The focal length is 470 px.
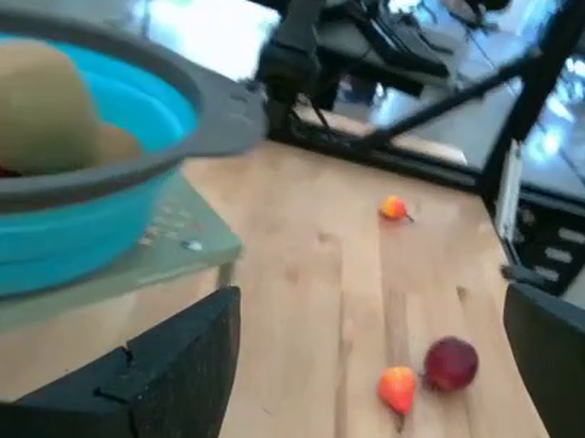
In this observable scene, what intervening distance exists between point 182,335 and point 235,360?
0.086 feet

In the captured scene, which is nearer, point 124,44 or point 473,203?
point 124,44

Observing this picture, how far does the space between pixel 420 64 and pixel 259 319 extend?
811mm

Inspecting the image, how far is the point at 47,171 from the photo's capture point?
19.9cm

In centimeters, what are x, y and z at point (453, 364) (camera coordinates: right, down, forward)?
(13.9, 12.6, 39.5)

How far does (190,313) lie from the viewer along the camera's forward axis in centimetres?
9.0

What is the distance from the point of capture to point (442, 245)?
61.3cm

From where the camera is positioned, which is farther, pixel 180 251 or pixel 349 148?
pixel 349 148

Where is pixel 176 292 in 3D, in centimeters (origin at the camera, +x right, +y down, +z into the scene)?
(-10.8, 6.8, 44.8)

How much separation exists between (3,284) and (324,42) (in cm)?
101.4

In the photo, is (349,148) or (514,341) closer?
(514,341)

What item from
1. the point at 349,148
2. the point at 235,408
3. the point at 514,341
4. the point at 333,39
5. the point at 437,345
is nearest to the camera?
the point at 514,341

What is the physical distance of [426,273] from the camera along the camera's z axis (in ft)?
1.817

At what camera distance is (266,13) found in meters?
1.177

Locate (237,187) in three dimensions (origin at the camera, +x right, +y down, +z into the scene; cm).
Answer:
(-7.0, -4.1, 61.7)

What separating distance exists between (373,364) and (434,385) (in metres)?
0.056

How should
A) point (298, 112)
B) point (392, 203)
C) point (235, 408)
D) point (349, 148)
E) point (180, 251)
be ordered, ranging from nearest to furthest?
1. point (180, 251)
2. point (235, 408)
3. point (392, 203)
4. point (349, 148)
5. point (298, 112)

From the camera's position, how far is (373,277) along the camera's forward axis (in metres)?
0.527

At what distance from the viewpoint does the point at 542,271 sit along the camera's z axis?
80.4 cm

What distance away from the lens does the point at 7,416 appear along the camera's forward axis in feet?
0.138

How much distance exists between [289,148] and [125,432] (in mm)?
695

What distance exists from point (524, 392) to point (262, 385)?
0.832ft

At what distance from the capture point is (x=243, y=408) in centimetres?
36.4
